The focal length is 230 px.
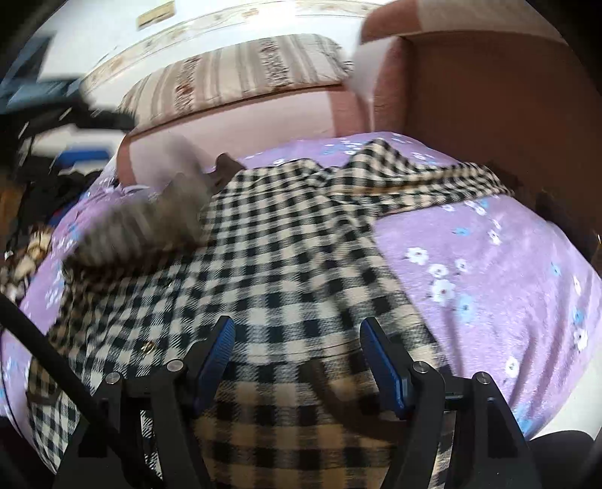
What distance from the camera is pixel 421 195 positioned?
0.265 meters

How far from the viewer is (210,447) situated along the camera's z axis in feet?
0.316

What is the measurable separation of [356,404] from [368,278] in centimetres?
8.7

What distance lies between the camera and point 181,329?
16.0 cm

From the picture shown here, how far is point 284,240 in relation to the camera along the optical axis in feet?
0.774

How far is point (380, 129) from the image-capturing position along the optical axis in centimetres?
63.2

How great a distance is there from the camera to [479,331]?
12.5cm

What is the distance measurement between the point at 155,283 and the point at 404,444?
0.248 meters

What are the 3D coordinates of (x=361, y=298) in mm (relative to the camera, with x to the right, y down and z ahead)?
(43, 27, 151)

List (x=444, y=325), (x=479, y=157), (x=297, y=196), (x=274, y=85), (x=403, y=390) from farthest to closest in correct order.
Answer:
(x=274, y=85)
(x=479, y=157)
(x=297, y=196)
(x=444, y=325)
(x=403, y=390)

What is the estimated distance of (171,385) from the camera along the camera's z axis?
61mm

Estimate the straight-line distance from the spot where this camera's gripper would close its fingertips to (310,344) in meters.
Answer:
0.025

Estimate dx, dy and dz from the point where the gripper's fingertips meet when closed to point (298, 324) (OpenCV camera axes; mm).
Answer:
(-1, 9, 26)

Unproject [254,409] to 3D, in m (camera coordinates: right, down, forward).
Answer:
(-0.026, 0.090, 0.116)

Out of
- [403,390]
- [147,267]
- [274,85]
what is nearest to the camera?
[403,390]

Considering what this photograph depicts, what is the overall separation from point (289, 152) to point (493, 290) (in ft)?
1.512

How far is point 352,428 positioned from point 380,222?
20.6cm

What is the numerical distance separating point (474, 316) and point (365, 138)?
53.0 cm

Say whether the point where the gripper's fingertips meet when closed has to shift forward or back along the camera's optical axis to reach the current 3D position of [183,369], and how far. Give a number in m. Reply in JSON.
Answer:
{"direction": "back", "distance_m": 0.060}

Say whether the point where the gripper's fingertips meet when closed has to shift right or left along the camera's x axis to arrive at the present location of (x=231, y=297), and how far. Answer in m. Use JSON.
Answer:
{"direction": "left", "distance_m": 0.054}

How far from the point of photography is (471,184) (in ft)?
0.935

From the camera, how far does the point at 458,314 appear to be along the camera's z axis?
140mm

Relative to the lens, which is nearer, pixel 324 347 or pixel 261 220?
pixel 324 347

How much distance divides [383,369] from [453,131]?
60.6 centimetres

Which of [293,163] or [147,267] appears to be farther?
[293,163]

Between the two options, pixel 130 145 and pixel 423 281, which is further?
pixel 130 145

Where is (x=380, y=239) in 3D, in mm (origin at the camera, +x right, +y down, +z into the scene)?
(84, -20, 223)
